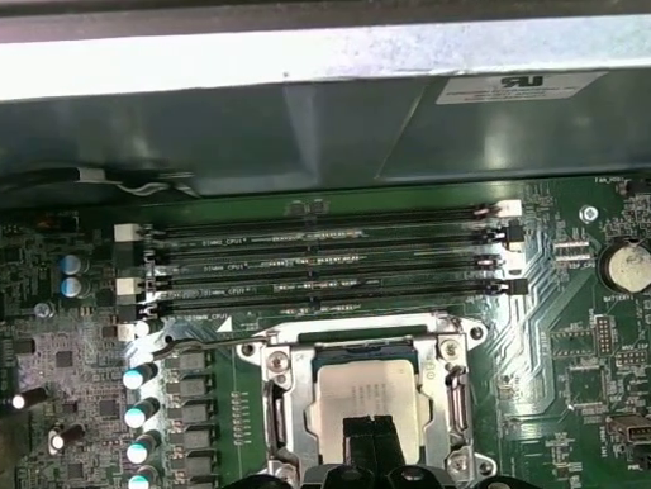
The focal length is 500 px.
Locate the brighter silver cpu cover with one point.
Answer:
[455,398]

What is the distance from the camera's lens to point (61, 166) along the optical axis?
15.7 cm

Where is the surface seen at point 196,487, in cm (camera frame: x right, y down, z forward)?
(-5.1, 9.6, 20.0)

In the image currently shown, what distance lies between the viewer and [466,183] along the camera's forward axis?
207 mm

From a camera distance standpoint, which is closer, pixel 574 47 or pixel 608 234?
pixel 574 47

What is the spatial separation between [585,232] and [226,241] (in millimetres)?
151

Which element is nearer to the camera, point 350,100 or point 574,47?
point 574,47

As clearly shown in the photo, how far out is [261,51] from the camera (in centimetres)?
6.0

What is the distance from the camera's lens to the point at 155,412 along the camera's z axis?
0.205 meters

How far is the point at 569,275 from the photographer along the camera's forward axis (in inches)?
8.19

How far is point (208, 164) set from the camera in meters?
0.168

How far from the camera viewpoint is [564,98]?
10.8 centimetres

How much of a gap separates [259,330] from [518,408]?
112mm

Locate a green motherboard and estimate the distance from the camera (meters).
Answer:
(570, 364), 0.206 meters

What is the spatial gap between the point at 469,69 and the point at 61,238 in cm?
19.5

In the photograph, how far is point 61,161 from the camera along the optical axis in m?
0.150

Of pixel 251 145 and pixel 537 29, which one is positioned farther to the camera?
pixel 251 145

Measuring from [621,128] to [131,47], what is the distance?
13.5 centimetres

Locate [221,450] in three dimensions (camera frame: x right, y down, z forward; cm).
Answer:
(-4.2, 8.4, 20.5)
